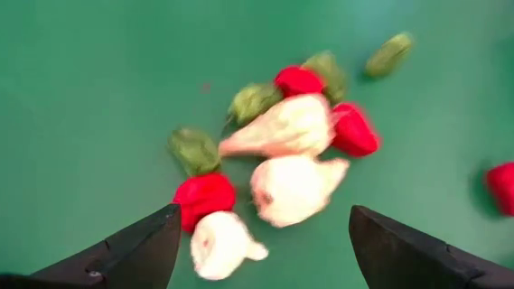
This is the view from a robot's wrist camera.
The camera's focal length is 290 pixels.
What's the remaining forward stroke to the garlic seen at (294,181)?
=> 1.9 inches
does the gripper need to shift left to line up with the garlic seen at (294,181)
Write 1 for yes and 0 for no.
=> 0
